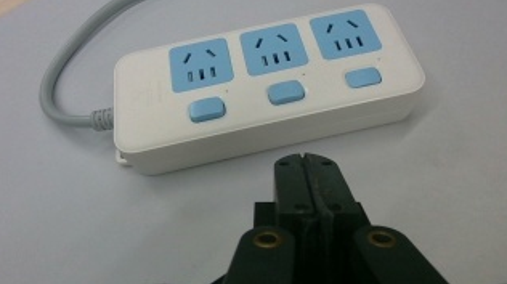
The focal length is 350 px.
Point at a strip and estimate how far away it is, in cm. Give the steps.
Location: (268, 82)
Edge pixels: (114, 119), (413, 54)
Apparent span = sqrt((413 - 114)**2 + (119 - 54)**2) = 306 px
Physical span ~ 16.6 cm
Depth = focal length * physical span / apparent span = 350 * 16.6 / 306 = 19.0 cm
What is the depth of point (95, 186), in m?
0.200
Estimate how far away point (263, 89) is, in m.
0.186
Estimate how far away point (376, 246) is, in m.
0.070
